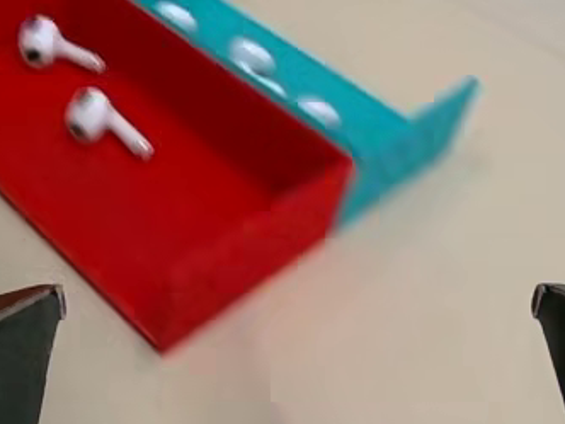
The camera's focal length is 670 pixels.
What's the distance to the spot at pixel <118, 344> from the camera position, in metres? It's 0.186m away.
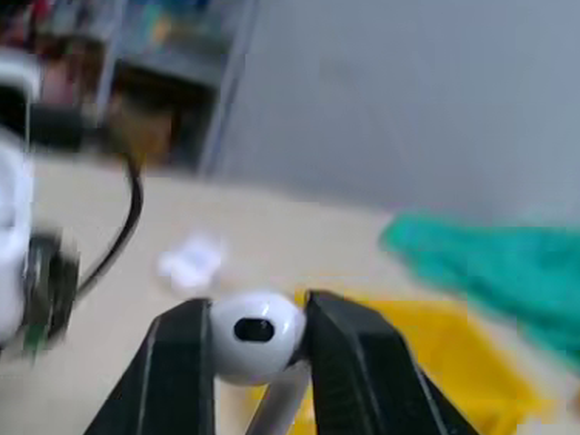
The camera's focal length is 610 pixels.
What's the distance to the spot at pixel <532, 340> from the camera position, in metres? It's 0.699m away.
